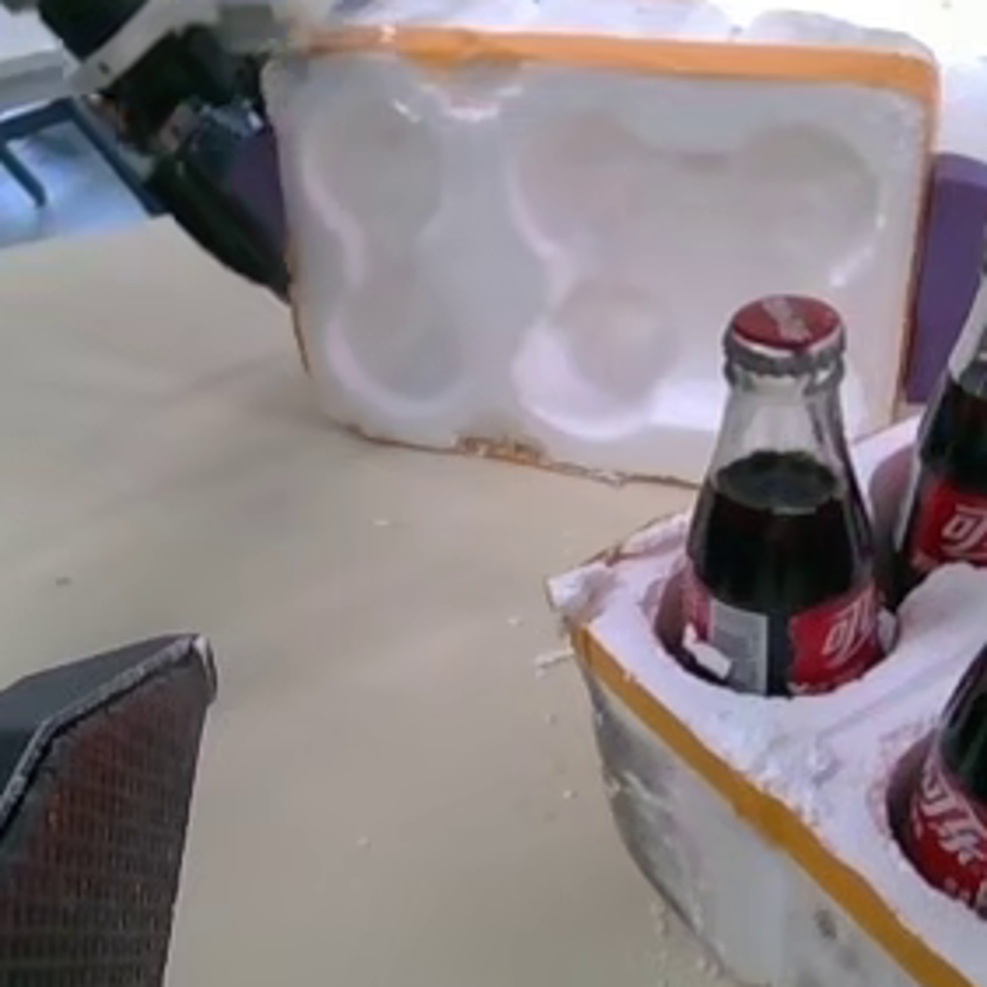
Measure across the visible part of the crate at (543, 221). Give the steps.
Real size ~ 24.1 cm
Opposite edges: (286, 185), (910, 274)
Size in pixels = sqrt((910 - 286)**2 + (274 - 185)**2) = 630 px
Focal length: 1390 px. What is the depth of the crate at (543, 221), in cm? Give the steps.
Depth = focal length * real size / size in pixels = 1390 * 24.1 / 630 = 53.2 cm
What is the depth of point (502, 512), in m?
0.60
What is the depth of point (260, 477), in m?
0.63
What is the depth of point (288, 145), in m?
0.53
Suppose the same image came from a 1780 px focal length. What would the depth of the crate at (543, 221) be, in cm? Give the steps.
Depth = focal length * real size / size in pixels = 1780 * 24.1 / 630 = 68.1 cm
